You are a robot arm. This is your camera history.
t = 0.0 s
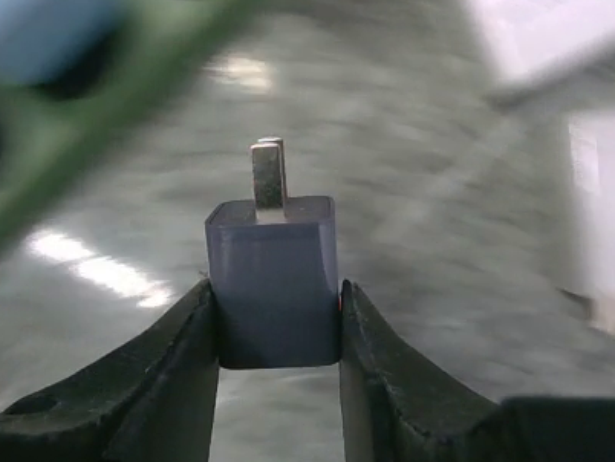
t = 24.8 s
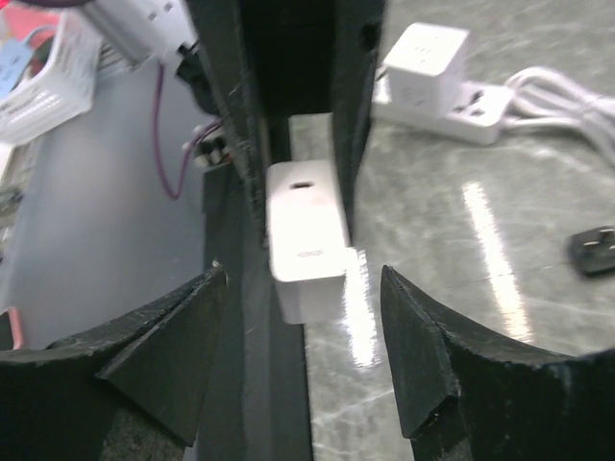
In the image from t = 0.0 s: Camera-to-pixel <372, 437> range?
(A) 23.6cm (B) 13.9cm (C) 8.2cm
C
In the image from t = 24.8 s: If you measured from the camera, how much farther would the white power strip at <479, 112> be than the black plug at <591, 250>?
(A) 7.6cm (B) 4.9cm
A
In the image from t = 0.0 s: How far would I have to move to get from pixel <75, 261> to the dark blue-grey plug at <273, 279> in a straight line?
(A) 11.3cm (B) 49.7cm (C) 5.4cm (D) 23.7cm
A
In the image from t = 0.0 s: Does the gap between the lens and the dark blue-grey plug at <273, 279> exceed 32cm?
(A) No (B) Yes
A
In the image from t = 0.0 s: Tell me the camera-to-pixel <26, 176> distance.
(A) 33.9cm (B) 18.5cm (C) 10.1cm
B
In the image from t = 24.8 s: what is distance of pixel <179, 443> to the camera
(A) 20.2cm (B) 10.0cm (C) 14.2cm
B
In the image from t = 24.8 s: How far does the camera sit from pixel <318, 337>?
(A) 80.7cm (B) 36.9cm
B
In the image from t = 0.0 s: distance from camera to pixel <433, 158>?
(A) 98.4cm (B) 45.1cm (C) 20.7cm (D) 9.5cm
C
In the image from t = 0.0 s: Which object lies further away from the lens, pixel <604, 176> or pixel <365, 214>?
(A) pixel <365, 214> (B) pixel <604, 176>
A
